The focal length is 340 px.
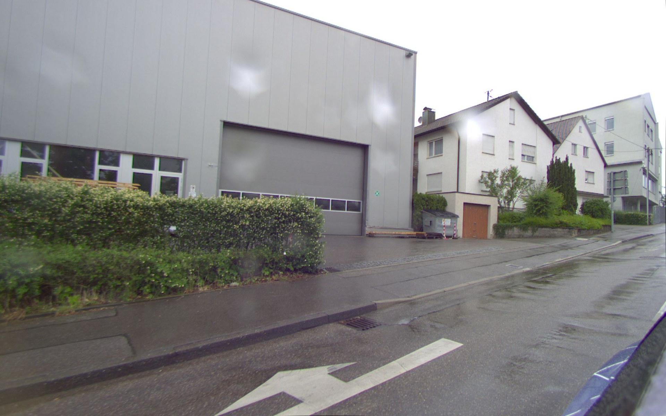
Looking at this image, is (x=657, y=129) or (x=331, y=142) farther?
(x=657, y=129)

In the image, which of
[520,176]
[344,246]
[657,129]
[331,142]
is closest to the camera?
[344,246]

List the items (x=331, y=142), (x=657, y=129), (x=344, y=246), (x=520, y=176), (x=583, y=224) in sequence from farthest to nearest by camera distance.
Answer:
(x=657, y=129)
(x=520, y=176)
(x=583, y=224)
(x=331, y=142)
(x=344, y=246)

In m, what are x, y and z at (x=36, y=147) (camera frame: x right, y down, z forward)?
(-13.42, -2.49, 15.85)

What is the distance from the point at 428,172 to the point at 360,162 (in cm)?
1108

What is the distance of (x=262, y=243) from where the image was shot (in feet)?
23.6

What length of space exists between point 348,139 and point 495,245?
29.5 feet

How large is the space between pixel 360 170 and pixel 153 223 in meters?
14.3

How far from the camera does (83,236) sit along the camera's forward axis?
5922mm

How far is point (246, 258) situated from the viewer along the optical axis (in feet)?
21.5

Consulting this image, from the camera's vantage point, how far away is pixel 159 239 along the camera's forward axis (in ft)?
20.6

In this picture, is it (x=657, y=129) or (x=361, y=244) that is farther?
(x=657, y=129)

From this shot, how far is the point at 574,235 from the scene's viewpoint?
19.0 meters

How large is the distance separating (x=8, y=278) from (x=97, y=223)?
1719 mm

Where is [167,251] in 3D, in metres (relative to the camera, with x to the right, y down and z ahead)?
(-2.68, 0.75, 5.73)

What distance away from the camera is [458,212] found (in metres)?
20.9

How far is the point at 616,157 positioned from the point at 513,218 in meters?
36.4

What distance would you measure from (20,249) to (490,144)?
27.2 m

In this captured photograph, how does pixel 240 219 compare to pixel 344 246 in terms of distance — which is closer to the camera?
pixel 240 219

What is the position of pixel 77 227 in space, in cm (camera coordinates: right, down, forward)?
(-428, 38, 587)

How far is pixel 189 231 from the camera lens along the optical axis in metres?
6.50

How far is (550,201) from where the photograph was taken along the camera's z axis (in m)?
20.9

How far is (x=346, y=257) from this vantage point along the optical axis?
32.0ft
